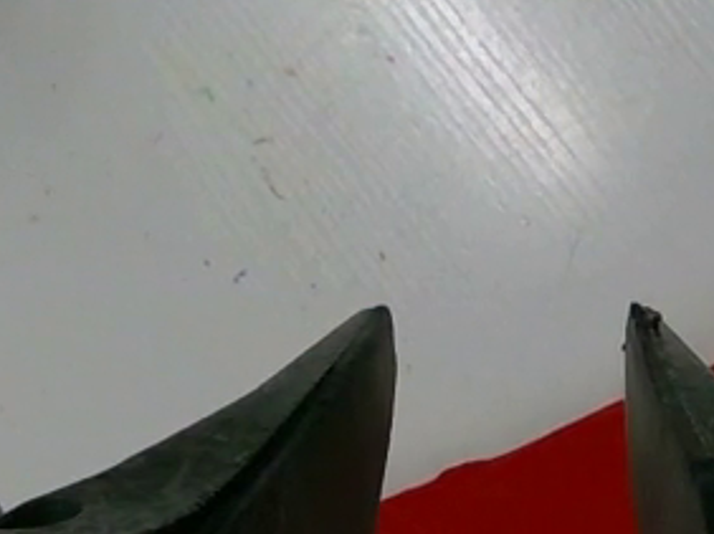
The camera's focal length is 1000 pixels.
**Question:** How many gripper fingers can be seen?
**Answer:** Two gripper fingers can be seen.

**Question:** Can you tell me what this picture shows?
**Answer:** Two dark gripper fingers point over a scuffed whitish surface, with a bright red area along the lower right edge.

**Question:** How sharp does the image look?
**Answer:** Somewhat soft and low resolution.

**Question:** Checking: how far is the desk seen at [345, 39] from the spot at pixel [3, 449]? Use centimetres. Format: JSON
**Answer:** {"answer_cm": 25.3}

